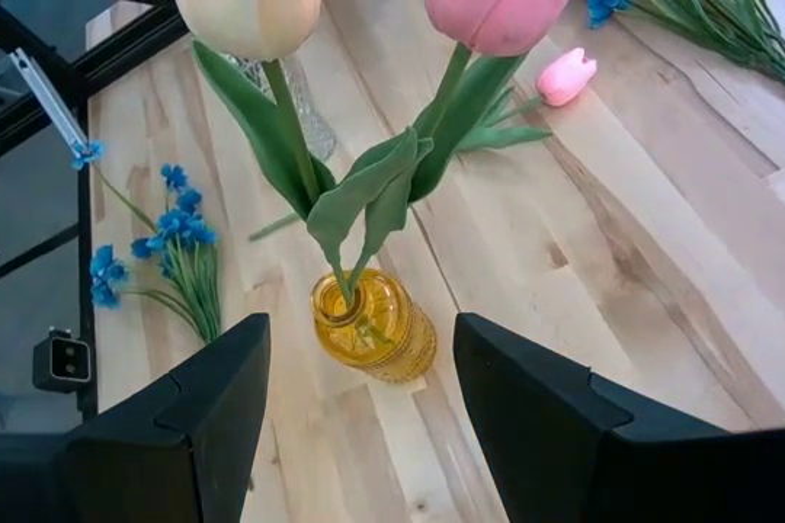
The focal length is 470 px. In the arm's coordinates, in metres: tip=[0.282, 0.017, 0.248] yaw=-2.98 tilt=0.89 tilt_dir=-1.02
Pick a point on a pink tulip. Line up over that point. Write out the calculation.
Pink tulip: at (566, 77)
Going straight down, the gripper lands at: (506, 432)
Gap right in the picture ≈ 0.090 m
Gap up in the picture ≈ 0.258 m
Picture right, in the arm's axes = (cos(yaw), sin(yaw)) = (cos(-2.98), sin(-2.98)) = (-0.987, -0.161)
Picture up, in the arm's axes = (-sin(yaw), cos(yaw)) = (0.161, -0.987)
Move = gap right × picture right + gap up × picture up = 0.090 × (-0.987, -0.161) + 0.258 × (0.161, -0.987) = (-0.047, -0.269) m
Goal = tip + move = (0.282, 0.017) + (-0.047, -0.269) = (0.235, -0.252) m
Length of the move = √((-0.047)² + (-0.269)²) = 0.273 m
Lined up already (within 0.02 m)? 0.273 ≥ 0.02, so no
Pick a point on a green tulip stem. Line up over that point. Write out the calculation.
Green tulip stem: at (300, 138)
Going straight down, the gripper lands at: (506, 432)
Gap right in the picture ≈ -0.021 m
Gap up in the picture ≈ 0.067 m
Picture right, in the arm's axes = (cos(yaw), sin(yaw)) = (cos(-2.98), sin(-2.98)) = (-0.987, -0.161)
Picture up, in the arm's axes = (-sin(yaw), cos(yaw)) = (0.161, -0.987)
Move = gap right × picture right + gap up × picture up = -0.021 × (-0.987, -0.161) + 0.067 × (0.161, -0.987) = (0.032, -0.063) m
Goal = tip + move = (0.282, 0.017) + (0.032, -0.063) = (0.314, -0.046) m
Length of the move = √(0.032² + (-0.063)²) = 0.071 m
Lined up already (within 0.02 m)? 0.071 ≥ 0.02, so no
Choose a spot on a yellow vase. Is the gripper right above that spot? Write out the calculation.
Yellow vase: at (375, 334)
Going straight down, the gripper lands at: (506, 432)
Gap right in the picture ≈ -0.056 m
Gap up in the picture ≈ 0.051 m
Picture right, in the arm's axes = (cos(yaw), sin(yaw)) = (cos(-2.98), sin(-2.98)) = (-0.987, -0.161)
Picture up, in the arm's axes = (-sin(yaw), cos(yaw)) = (0.161, -0.987)
Move = gap right × picture right + gap up × picture up = -0.056 × (-0.987, -0.161) + 0.051 × (0.161, -0.987) = (0.063, -0.041) m
Goal = tip + move = (0.282, 0.017) + (0.063, -0.041) = (0.345, -0.024) m
Length of the move = √(0.063² + (-0.041)²) = 0.075 m
Lined up (within 0.02 m)? 0.075 ≥ 0.02, so no
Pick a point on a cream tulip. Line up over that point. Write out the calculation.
Cream tulip: at (255, 29)
Going straight down, the gripper lands at: (506, 432)
Gap right in the picture ≈ -0.006 m
Gap up in the picture ≈ 0.056 m
Picture right, in the arm's axes = (cos(yaw), sin(yaw)) = (cos(-2.98), sin(-2.98)) = (-0.987, -0.161)
Picture up, in the arm's axes = (-sin(yaw), cos(yaw)) = (0.161, -0.987)
Move = gap right × picture right + gap up × picture up = -0.006 × (-0.987, -0.161) + 0.056 × (0.161, -0.987) = (0.015, -0.054) m
Goal = tip + move = (0.282, 0.017) + (0.015, -0.054) = (0.297, -0.037) m
Length of the move = √(0.015² + (-0.054)²) = 0.056 m
Lined up already (within 0.02 m)? 0.056 ≥ 0.02, so no
